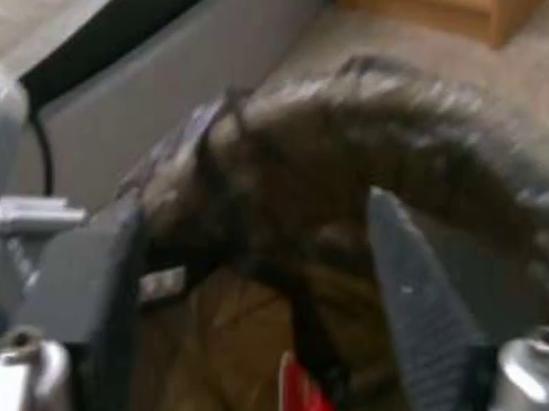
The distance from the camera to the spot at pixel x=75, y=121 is 0.979 meters.
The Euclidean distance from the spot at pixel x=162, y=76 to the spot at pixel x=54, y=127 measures 0.227 meters.
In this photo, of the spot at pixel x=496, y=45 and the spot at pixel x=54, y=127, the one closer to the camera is the spot at pixel x=54, y=127.
